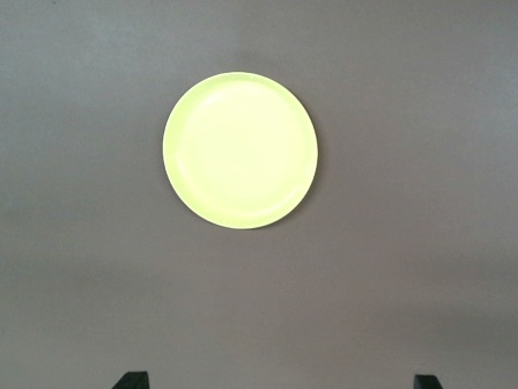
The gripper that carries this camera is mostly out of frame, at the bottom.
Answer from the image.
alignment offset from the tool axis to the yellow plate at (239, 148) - Left 7.8 cm, up 10.5 cm.
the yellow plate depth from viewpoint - 54.3 cm.
